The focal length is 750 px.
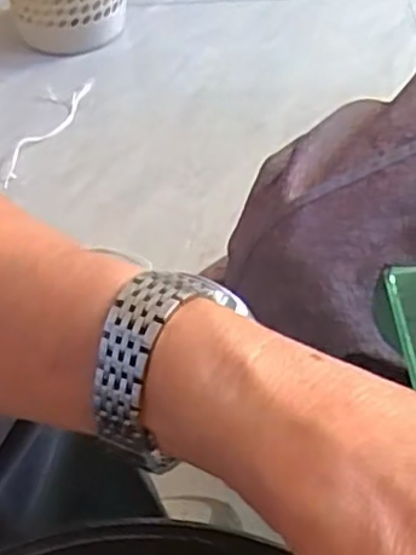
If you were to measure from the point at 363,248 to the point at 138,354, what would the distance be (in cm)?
44.2

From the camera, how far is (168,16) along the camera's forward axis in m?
1.42

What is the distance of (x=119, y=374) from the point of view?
218 millimetres

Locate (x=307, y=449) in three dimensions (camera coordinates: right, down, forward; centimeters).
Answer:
(2.5, 4.3, 18.7)

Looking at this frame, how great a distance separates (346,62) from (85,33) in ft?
1.57

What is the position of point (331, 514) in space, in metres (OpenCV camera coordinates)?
(0.030, 0.057, 0.181)

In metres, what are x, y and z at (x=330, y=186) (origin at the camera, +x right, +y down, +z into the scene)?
(0.105, -0.077, 0.663)

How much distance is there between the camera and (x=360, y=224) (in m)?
0.64

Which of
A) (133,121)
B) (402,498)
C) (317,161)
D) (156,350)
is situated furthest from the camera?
(133,121)

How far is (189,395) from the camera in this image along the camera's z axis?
0.680 feet

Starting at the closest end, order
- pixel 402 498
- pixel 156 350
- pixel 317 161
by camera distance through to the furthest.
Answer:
pixel 402 498
pixel 156 350
pixel 317 161

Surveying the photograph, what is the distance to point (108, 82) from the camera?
121.8cm

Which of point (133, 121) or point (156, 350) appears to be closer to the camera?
point (156, 350)

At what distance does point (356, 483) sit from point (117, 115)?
1.05 metres

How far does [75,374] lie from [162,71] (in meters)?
1.07

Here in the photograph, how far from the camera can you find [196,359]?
0.674 feet

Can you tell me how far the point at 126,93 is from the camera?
1.19 metres

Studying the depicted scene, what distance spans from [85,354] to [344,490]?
0.09 meters

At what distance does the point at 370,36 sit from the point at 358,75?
72 millimetres

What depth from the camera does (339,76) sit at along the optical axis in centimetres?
140.8

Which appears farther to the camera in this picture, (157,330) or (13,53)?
(13,53)

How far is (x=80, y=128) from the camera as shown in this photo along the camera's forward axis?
1169mm
